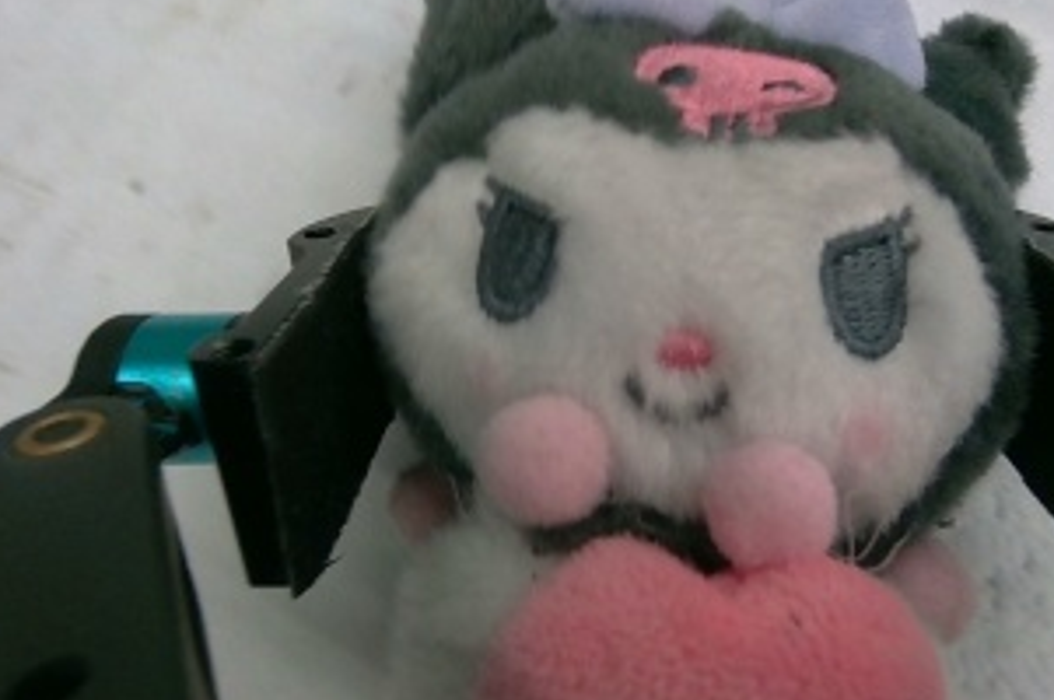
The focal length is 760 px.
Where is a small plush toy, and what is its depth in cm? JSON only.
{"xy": [698, 267], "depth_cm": 6.8}
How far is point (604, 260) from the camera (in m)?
0.069
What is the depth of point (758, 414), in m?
0.065
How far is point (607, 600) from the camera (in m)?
0.055
